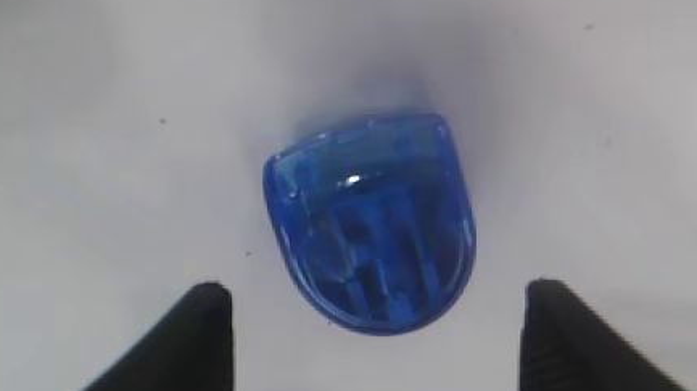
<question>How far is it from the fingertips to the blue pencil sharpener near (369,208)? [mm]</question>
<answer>Distance is 29 mm.</answer>
